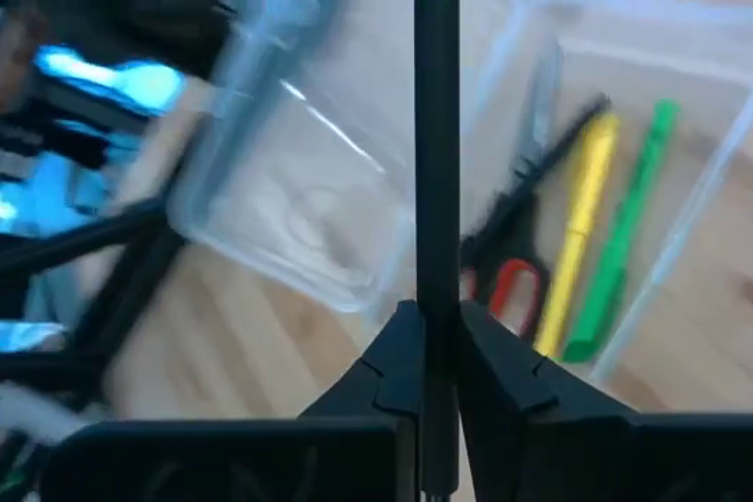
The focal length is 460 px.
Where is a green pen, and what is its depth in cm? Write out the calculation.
Location: (624, 230)
Edges: (577, 362), (675, 105)
Size in the image = √((675 - 577)² + (362 - 105)²) = 275 px
Physical size ≈ 13.3 cm
Depth = focal length × physical size / size in the image = 460 × 13.3 / 275 = 22.2 cm
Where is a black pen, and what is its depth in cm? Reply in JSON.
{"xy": [536, 173], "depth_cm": 24.8}
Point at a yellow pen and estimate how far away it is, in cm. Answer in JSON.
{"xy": [584, 209], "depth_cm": 22.8}
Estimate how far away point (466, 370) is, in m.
0.086
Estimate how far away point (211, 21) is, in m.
0.348
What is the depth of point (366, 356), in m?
0.076
